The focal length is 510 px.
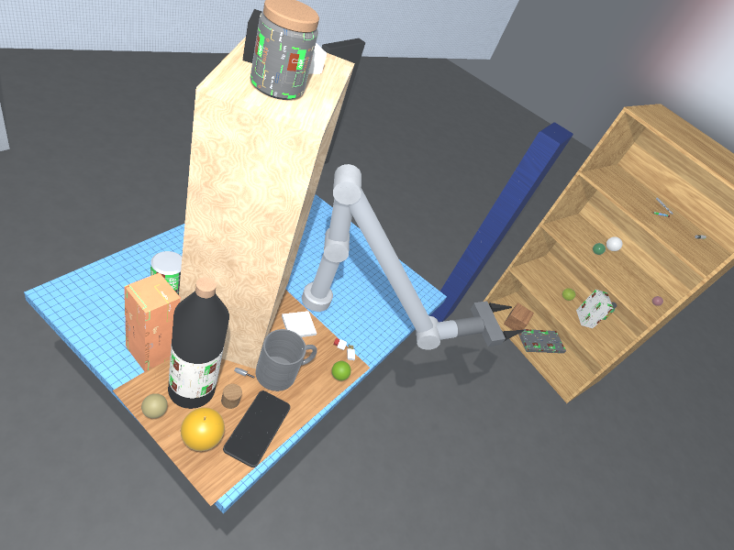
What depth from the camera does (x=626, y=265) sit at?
231.0cm

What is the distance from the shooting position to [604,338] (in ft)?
7.806

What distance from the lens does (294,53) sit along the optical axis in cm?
66.5

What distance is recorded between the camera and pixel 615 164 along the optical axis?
2.293 metres

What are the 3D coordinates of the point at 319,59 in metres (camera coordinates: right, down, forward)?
(-0.074, -0.336, 0.788)

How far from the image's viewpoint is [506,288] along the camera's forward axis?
108.04 inches

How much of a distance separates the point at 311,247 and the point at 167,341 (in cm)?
51.1

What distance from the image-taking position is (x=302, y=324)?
46.29 inches

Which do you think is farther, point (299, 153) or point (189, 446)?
point (189, 446)

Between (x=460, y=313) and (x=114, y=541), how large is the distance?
178.7 centimetres

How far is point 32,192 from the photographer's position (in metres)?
2.316

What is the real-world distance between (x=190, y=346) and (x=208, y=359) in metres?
0.052

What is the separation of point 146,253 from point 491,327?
84.3 cm

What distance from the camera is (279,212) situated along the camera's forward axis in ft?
2.546

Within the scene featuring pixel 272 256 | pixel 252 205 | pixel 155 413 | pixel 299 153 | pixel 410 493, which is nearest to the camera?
pixel 299 153

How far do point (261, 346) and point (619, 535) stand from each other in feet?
6.079

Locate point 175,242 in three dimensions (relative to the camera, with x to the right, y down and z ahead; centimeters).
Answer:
(-46.8, -8.0, 123.8)

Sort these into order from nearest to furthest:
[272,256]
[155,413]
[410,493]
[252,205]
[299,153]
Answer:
[299,153], [252,205], [272,256], [155,413], [410,493]

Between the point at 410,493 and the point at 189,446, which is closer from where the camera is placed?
the point at 189,446

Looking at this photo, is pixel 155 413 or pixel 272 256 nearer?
pixel 272 256

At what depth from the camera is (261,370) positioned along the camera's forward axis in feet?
3.346

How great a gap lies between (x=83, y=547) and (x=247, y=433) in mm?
933

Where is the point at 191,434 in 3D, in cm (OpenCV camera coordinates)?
(-30.3, 27.5, 87.4)
